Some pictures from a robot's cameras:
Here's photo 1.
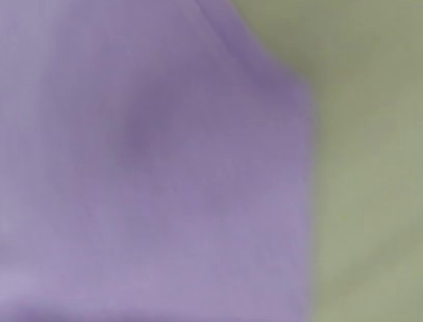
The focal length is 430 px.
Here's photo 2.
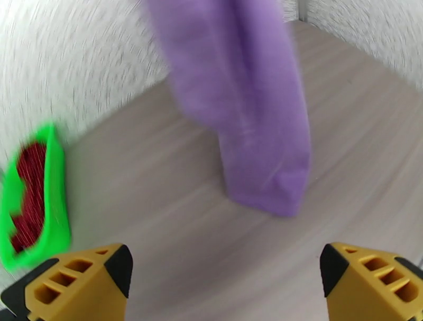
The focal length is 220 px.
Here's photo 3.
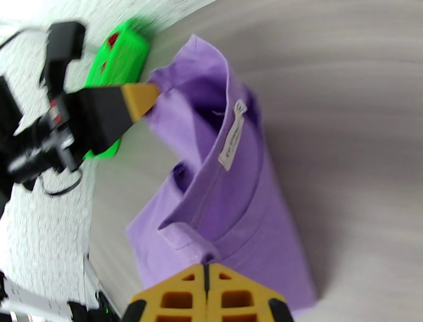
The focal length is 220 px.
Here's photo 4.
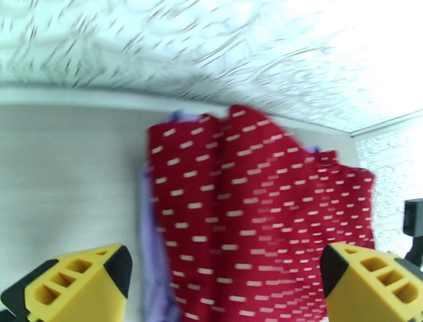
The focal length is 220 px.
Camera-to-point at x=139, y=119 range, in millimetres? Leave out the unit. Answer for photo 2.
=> 504
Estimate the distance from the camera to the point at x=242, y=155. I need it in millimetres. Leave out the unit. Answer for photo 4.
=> 140
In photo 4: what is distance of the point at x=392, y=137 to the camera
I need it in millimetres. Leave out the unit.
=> 517
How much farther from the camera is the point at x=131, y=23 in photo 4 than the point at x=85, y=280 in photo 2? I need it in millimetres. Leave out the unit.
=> 43
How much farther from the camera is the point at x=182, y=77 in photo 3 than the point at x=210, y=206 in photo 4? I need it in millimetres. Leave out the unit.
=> 57
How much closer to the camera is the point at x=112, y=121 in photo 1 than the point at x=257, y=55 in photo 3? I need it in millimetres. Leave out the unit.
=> 66
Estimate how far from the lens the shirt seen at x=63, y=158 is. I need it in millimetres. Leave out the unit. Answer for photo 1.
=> 182
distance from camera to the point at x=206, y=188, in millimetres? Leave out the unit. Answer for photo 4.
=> 135
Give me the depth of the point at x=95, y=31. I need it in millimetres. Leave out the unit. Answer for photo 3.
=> 509
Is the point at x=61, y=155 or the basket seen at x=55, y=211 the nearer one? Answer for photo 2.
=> basket seen at x=55, y=211
